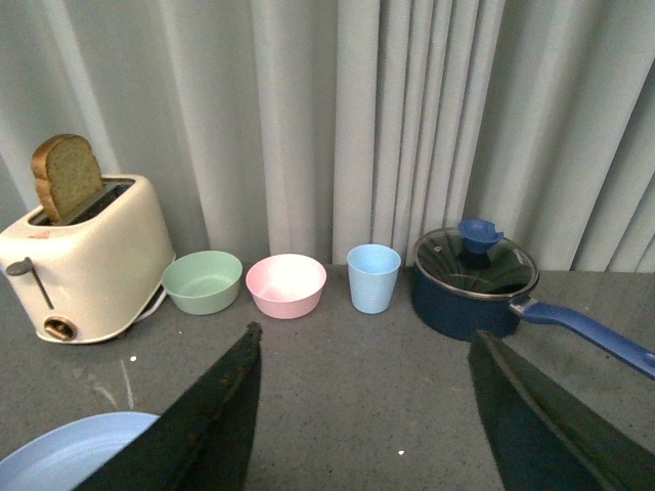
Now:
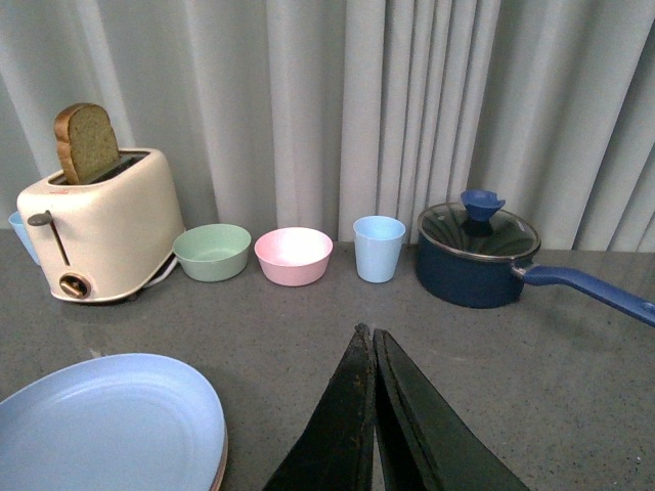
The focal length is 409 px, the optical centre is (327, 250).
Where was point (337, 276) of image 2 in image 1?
[331, 306]
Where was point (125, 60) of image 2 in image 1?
[104, 86]
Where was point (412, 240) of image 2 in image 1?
[408, 263]
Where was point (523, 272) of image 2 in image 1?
[521, 310]
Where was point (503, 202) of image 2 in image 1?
[501, 233]
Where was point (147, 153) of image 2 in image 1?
[133, 181]
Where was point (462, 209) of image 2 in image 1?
[458, 237]
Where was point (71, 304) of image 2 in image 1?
[57, 345]
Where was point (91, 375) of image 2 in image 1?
[78, 435]
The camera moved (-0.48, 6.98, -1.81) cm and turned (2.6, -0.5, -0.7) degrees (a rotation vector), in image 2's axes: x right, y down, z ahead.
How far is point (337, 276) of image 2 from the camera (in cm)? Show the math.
In image 1: (331, 306)
Lens distortion: small
With the camera's turn undone = (331, 306) rotated by (-2.6, 0.5, 0.7) degrees = (334, 325)
Disparity in y = 325 - 276 = 49 px
Pixels from centre = 325 - 250 = 75 px
Depth = (focal length · move down - pixels from centre · move ahead) / disparity = (409 · 6.98 - 75 · (-1.81)) / 49 = (2854.82 - (-135.75)) / 49 = 2990.57 / 49 = 61.0 cm
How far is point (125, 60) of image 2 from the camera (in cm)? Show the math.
In image 1: (104, 86)
Lens distortion: small
With the camera's turn undone = (104, 86) rotated by (-2.6, 0.5, 0.7) degrees = (114, 105)
Disparity in y = 105 - 60 = 45 px
Pixels from centre = 105 - 250 = -145 px
Depth = (focal length · move down - pixels from centre · move ahead) / disparity = (409 · 6.98 - (-145) · (-1.81)) / 45 = (2854.82 - 262.45) / 45 = 2592.37 / 45 = 57.6 cm
